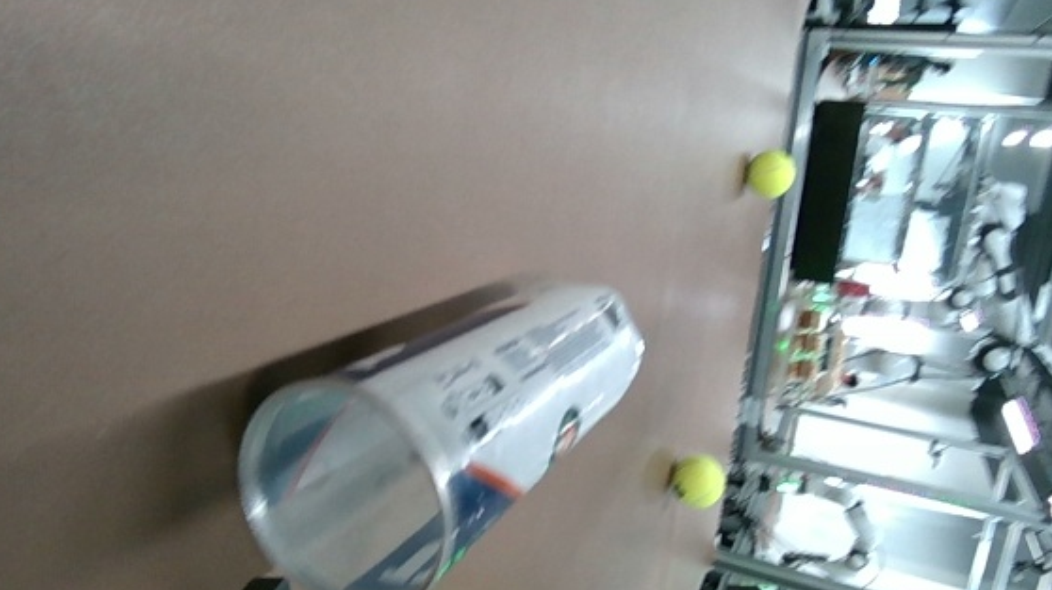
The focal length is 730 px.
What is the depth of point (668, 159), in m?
0.648
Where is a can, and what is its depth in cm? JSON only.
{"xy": [379, 464], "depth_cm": 24.2}
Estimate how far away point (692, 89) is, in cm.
69.0
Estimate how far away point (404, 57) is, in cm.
27.1
